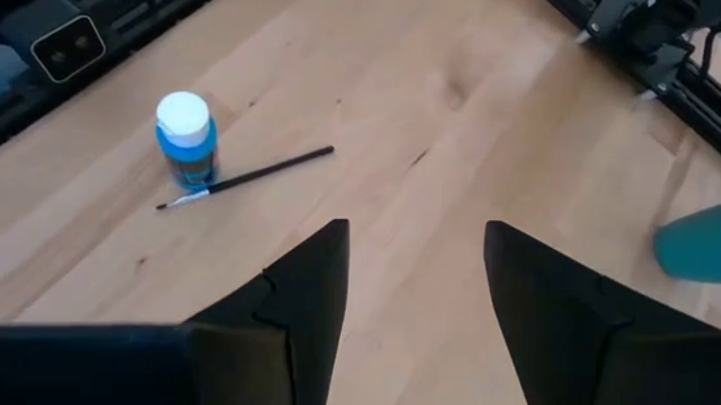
Operator: Horizontal alignment with the dark-handled paintbrush @ <248, 178> requires moving which way, left or right? Tell me briefly.
Robot: The lateral correction needed for the dark-handled paintbrush @ <248, 178> is to the left.
Operator: Please tell me the depth of the dark-handled paintbrush @ <248, 178> as seen from the camera. Tell me briefly.
Robot: The distance from the camera to the dark-handled paintbrush @ <248, 178> is 33.3cm.
